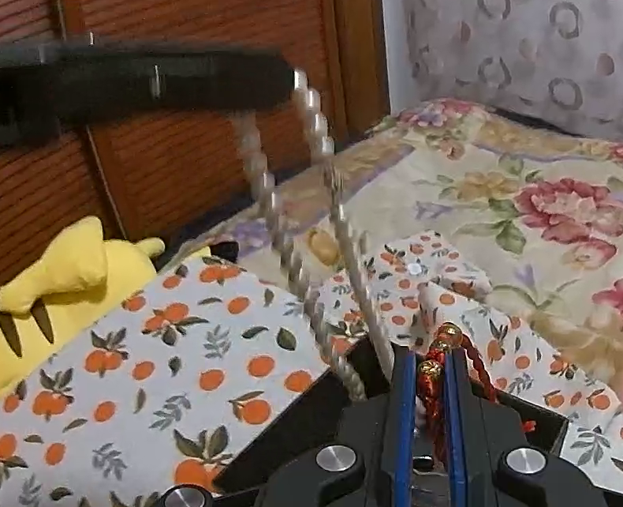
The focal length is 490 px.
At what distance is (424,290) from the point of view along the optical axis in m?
0.650

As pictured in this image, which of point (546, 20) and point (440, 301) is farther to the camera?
point (546, 20)

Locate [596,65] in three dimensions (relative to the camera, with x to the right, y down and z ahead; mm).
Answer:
(1089, -756, 1576)

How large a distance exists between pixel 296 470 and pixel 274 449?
0.592 feet

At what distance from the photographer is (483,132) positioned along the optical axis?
125.4 cm

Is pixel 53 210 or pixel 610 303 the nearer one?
pixel 610 303

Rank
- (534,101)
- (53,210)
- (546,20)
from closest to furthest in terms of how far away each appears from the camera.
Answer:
(53,210), (546,20), (534,101)

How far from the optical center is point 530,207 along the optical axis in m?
0.958

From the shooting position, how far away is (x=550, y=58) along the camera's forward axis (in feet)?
5.582

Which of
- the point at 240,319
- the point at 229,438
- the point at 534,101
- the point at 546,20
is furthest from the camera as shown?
the point at 534,101

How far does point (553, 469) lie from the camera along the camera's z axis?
0.069m

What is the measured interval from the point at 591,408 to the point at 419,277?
1.219 ft

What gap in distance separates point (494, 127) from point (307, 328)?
109.8 cm

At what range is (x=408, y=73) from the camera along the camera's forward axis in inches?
88.07

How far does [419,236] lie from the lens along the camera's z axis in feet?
3.016

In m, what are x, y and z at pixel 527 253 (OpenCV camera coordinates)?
(0.391, 0.000, 0.826)

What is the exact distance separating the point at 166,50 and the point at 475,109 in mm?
1374

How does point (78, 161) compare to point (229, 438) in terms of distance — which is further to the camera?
point (78, 161)

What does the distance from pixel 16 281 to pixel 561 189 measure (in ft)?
3.576

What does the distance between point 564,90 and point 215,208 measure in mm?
1516

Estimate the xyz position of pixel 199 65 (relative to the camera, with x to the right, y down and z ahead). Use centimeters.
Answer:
(-3.0, -4.6, 11.5)

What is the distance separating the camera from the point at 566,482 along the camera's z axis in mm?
65

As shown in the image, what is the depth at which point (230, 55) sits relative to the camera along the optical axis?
0.392 ft
